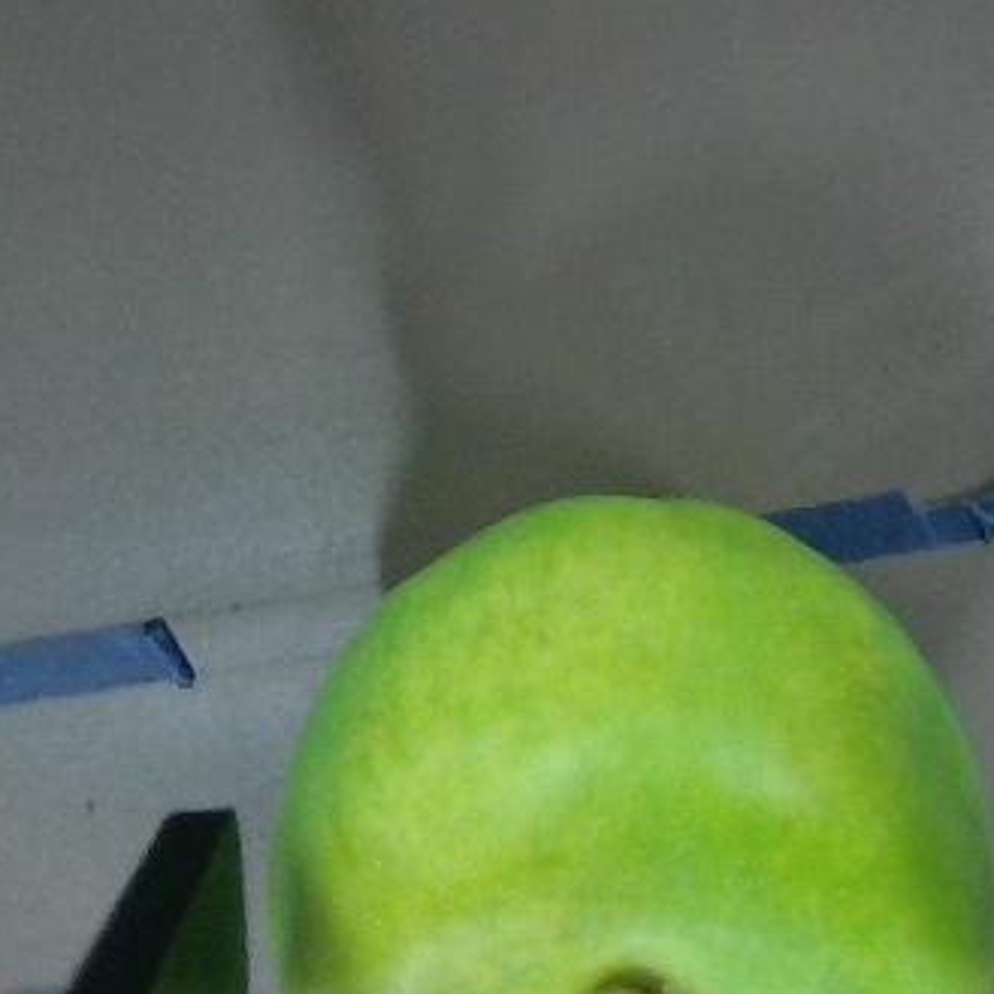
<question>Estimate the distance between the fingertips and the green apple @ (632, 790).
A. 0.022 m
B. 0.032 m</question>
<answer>B. 0.032 m</answer>
